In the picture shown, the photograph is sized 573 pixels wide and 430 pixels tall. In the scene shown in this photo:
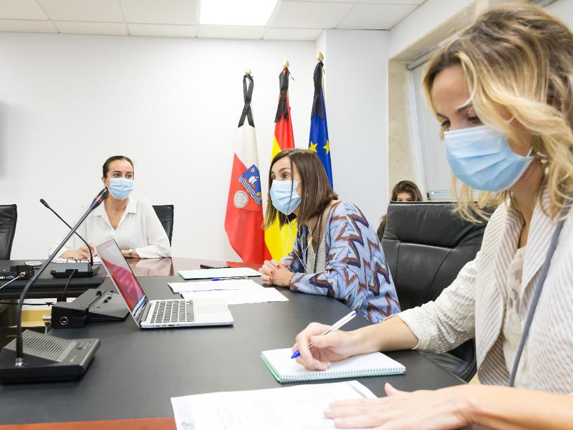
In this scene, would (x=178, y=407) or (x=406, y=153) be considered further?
(x=406, y=153)

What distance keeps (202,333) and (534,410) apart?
68cm

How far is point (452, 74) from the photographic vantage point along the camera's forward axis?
2.70ft

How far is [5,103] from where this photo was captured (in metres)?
4.07

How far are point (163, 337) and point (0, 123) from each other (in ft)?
12.5

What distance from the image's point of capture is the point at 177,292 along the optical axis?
156 cm

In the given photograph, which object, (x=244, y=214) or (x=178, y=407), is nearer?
(x=178, y=407)

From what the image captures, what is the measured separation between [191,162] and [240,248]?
2.86ft

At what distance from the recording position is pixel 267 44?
172 inches

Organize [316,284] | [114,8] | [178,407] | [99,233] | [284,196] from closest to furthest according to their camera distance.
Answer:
[178,407], [316,284], [284,196], [99,233], [114,8]

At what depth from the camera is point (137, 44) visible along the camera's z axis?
422 centimetres

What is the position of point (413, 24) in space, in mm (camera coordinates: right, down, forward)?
(968, -1450, 3778)

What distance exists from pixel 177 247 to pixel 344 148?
1675 millimetres

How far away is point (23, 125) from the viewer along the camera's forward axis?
4.11m

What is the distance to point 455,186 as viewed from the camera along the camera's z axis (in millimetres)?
1099

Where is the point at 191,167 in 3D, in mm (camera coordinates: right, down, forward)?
(-830, -410, 4308)

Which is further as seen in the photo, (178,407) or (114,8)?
(114,8)

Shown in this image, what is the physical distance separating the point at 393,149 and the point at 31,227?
311cm

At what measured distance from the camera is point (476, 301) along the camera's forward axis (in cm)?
97

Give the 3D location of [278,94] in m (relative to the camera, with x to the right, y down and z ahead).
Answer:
(-0.07, -1.06, 4.37)

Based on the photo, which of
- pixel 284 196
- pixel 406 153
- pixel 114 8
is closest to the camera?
pixel 284 196

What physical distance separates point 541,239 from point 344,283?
788 millimetres

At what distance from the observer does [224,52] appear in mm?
4322
